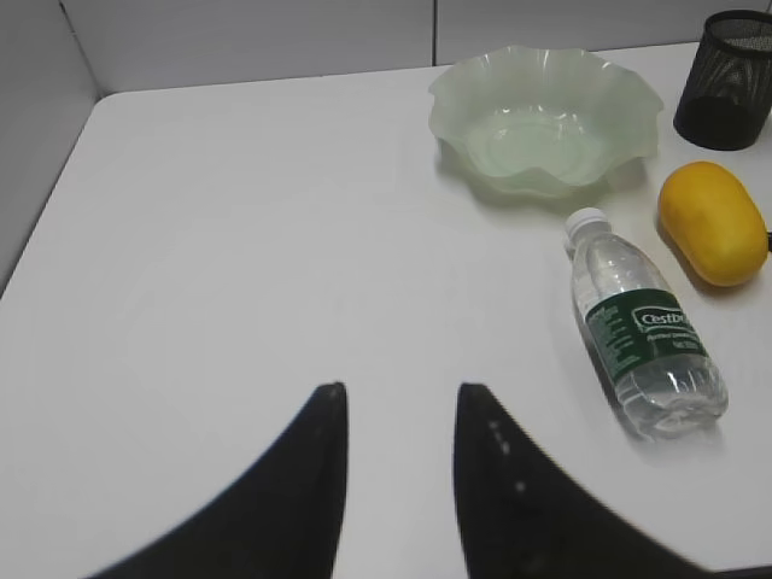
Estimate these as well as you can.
1. Which image direction, left or right, takes a centred tool away from the bottle at pixel column 668, row 385?
left
2. To move the cap at pixel column 588, row 216 away from the middle of the image, do I slide it right or left?
right
3. If paint floods the photo upward from the bottom, does the bottle at pixel column 668, row 385 stay clear of it longer than the cap at pixel column 588, row 216?
no
4. Which direction, left or right, in the camera's frame, would you tell someone to slide the gripper so it sits level with the bottle at pixel column 668, row 385 side to side?
right
